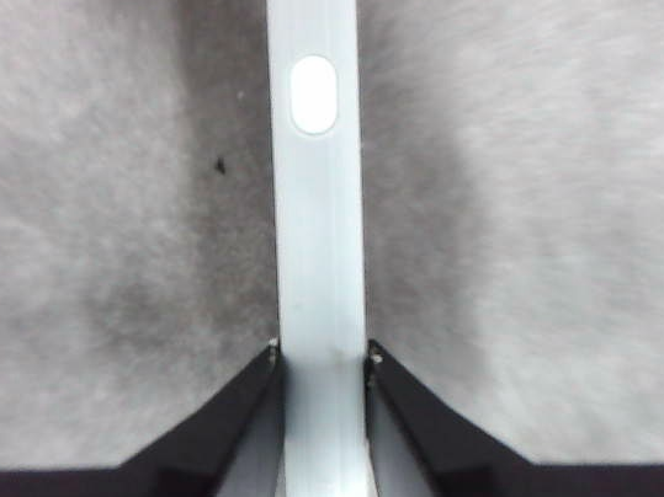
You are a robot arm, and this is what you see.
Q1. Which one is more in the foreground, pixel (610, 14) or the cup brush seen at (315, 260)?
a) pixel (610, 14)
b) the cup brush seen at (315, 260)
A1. b)

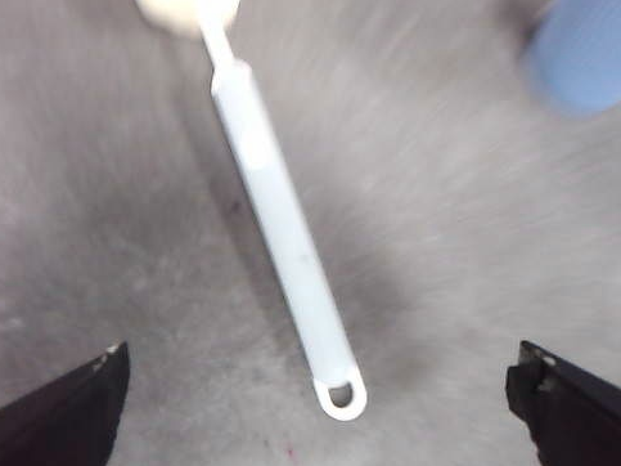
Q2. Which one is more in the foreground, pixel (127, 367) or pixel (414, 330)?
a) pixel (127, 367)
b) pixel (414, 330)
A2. a)

